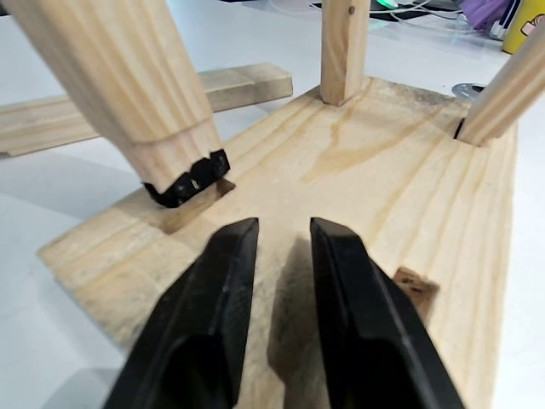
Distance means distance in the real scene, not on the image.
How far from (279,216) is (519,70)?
144 mm

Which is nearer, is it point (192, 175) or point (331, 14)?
point (192, 175)

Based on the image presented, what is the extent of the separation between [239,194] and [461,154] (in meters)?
0.135

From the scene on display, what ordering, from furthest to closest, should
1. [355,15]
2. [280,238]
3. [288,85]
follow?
[288,85]
[355,15]
[280,238]

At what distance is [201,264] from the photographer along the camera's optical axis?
68mm

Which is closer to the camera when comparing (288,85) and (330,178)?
(330,178)

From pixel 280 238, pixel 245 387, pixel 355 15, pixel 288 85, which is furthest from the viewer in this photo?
pixel 288 85

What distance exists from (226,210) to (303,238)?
1.46 inches

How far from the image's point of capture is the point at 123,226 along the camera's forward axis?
10.8 centimetres

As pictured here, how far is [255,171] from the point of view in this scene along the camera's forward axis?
0.457ft

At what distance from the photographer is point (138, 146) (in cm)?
9.3

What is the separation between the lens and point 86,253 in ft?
0.325

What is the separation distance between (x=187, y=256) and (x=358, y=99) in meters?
0.179

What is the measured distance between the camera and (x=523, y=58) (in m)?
0.127

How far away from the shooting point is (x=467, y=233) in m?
0.114

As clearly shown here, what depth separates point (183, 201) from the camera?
11.8 cm

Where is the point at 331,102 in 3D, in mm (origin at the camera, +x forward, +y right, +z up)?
(197, 43, 88)

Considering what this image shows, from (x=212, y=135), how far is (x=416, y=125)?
14.0 cm

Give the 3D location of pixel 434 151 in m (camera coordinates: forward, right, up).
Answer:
(0.157, 0.096, 0.040)

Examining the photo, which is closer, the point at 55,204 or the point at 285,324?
the point at 285,324

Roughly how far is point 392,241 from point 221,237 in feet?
0.246

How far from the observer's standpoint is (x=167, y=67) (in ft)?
0.286

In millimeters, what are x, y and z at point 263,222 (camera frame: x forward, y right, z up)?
(115, -5, -2)
